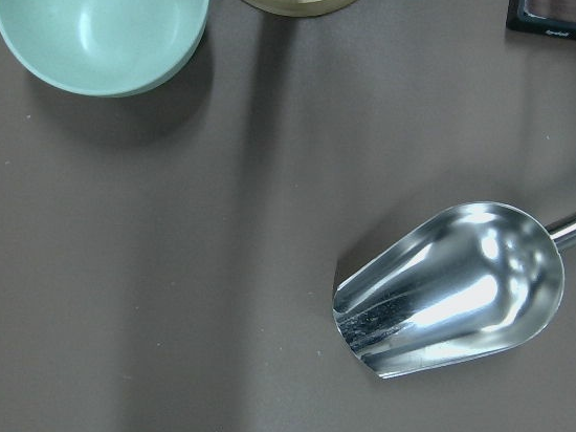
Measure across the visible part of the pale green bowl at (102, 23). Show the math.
Actual size ≈ 12.4 cm
Edges: (1, 34), (202, 34)
Size in pixels = 202 - 1 = 201 px
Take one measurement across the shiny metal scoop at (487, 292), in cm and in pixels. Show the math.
Actual size ≈ 10.0 cm
Edges: (467, 204), (501, 350)
Size in pixels = √((501 - 467)² + (350 - 204)²) = 150 px
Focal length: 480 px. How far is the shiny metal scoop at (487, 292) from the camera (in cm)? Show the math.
Depth = focal length × actual size / size in pixels = 480 × 10.0 / 150 = 32.0 cm
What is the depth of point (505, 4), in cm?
35.3
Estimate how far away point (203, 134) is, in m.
0.352
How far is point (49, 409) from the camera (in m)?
0.349
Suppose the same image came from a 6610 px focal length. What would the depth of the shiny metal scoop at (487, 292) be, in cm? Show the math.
Depth = focal length × actual size / size in pixels = 6610 × 10.0 / 150 = 440.7 cm
